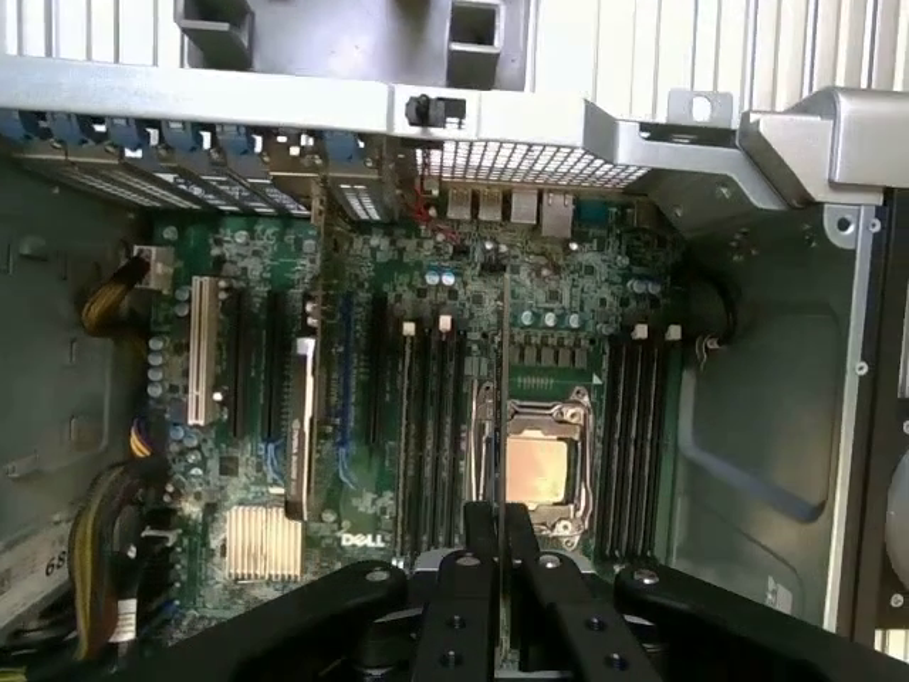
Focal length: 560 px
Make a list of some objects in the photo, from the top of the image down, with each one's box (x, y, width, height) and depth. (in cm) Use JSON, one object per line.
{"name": "open metal computer case", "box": [0, 57, 909, 584], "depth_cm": 23.7}
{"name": "green motherboard", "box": [148, 200, 532, 439], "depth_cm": 29.8}
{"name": "black yellow cable bundle", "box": [81, 256, 68, 98], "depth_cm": 26.2}
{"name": "computer processor", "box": [506, 386, 89, 162], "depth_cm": 33.8}
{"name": "black yellow cable bundle", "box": [129, 418, 23, 41], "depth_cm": 29.7}
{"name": "black yellow cable bundle", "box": [70, 456, 98, 205], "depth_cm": 25.5}
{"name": "silver heatsink", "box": [226, 506, 78, 75], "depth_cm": 33.2}

